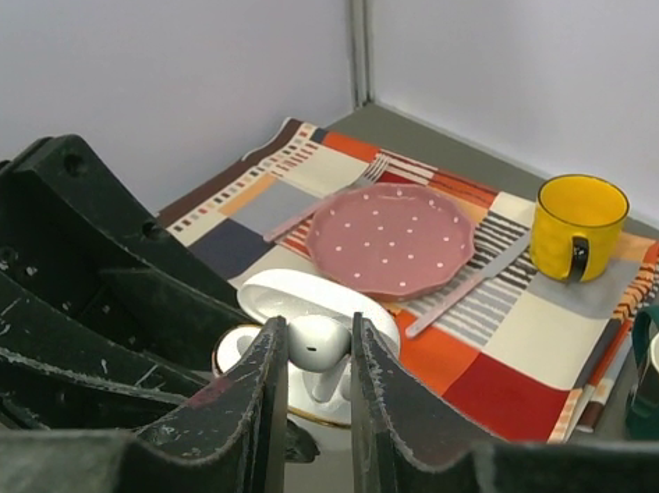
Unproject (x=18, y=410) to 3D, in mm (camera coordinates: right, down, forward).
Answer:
(-94, 50, 164)

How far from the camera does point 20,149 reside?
63.1cm

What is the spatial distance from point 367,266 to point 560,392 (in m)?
0.24

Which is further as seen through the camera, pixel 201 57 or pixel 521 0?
pixel 201 57

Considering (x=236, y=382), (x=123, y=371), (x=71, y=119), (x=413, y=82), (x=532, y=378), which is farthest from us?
(x=413, y=82)

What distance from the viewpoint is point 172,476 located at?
38 mm

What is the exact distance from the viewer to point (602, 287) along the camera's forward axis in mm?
568

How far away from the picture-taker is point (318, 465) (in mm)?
461

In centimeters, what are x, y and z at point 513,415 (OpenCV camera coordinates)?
(16.0, 14.7, 46.9)

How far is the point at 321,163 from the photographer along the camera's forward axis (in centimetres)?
79.3

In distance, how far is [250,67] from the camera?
0.79 m

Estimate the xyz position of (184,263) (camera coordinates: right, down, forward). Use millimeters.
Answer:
(-50, 6, 188)

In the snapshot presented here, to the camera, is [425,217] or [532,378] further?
[425,217]

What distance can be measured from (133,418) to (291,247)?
1.631 ft

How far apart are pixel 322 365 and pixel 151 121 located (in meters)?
0.66

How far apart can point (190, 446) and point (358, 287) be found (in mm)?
526

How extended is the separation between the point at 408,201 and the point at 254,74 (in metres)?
0.30

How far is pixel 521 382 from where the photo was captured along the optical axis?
49.6 cm

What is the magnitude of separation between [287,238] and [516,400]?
1.079ft

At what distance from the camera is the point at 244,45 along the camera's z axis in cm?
76.8

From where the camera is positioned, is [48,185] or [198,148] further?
[198,148]

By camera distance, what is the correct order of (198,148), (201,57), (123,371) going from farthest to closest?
(198,148) → (201,57) → (123,371)

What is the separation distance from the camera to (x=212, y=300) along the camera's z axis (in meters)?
0.18
